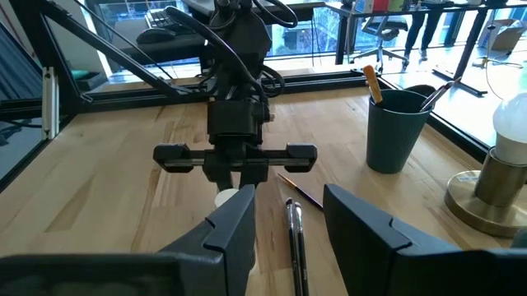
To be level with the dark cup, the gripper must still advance 240 millimetres.
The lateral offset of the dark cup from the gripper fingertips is 155 millimetres to the right.
